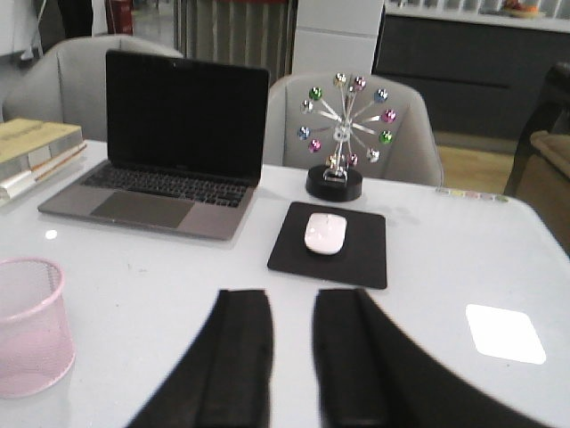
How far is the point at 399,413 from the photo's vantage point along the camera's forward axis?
0.240 ft

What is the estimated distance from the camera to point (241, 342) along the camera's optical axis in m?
0.091

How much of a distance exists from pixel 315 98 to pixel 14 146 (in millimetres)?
501

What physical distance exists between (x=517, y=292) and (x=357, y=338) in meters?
0.597

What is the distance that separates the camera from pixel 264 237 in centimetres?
66.6

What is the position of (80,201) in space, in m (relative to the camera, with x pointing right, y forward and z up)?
(-0.319, 0.699, 0.004)

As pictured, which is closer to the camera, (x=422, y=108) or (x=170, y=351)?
(x=170, y=351)

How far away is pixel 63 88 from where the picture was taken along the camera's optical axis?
117.3cm

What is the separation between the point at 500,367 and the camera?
0.483m

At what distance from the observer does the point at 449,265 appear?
643 millimetres

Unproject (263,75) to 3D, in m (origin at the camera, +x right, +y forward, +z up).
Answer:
(-0.033, 0.760, 0.222)

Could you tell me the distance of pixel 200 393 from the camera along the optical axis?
77 mm

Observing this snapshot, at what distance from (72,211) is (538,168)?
4.805ft

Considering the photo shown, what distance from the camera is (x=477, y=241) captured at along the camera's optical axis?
2.324 ft

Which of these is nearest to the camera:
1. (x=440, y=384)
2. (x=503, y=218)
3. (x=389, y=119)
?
(x=440, y=384)

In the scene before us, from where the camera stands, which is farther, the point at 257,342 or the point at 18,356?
the point at 18,356

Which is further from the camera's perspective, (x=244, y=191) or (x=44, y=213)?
(x=244, y=191)

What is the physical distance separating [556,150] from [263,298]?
1611 mm

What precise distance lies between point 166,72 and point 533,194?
1.308 metres

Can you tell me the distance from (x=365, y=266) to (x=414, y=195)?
0.877ft

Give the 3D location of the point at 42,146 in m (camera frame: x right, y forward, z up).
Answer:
(-0.399, 0.737, 0.095)

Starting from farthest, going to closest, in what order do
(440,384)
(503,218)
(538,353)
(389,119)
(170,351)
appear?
(503,218)
(389,119)
(538,353)
(170,351)
(440,384)

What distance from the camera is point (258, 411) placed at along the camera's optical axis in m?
0.075
